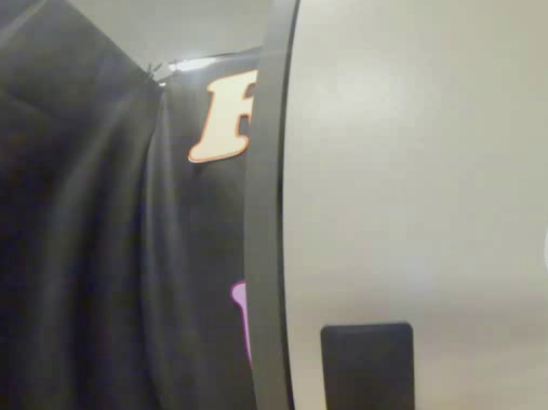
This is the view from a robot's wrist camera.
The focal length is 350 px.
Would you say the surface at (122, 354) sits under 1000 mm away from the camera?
yes

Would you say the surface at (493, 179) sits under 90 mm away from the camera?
no

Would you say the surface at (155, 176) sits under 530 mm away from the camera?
no

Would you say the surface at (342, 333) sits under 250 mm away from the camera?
yes

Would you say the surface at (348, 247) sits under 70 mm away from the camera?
no

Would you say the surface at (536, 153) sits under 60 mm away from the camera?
no

